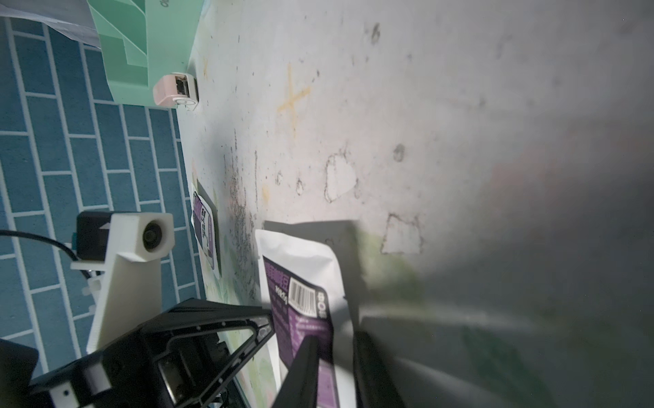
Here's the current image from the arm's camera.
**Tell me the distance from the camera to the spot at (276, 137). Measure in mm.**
133

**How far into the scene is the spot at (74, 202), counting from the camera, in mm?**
419

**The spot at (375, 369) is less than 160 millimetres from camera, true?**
yep

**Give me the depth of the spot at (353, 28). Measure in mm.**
79

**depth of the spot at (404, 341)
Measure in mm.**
79

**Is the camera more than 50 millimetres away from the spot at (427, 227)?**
yep

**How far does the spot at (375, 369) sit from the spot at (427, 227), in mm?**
45

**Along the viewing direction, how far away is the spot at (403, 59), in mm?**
66

